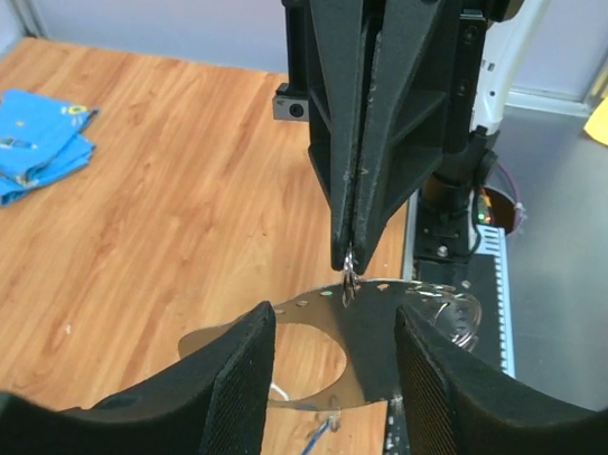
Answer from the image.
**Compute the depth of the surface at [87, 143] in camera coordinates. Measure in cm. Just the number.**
71.6

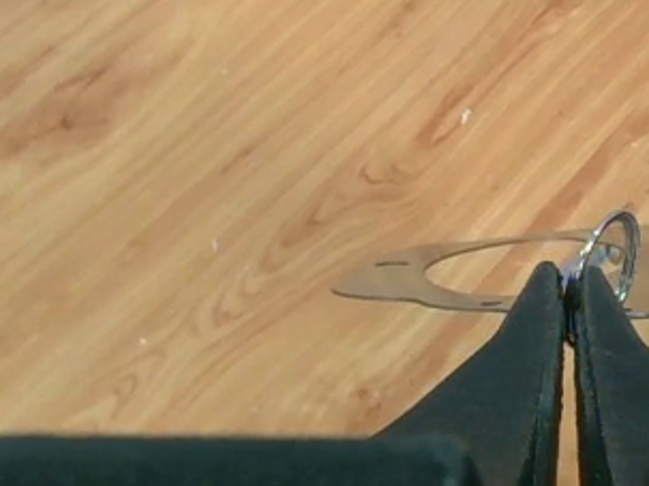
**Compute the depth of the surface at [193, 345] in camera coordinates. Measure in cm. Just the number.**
54.5

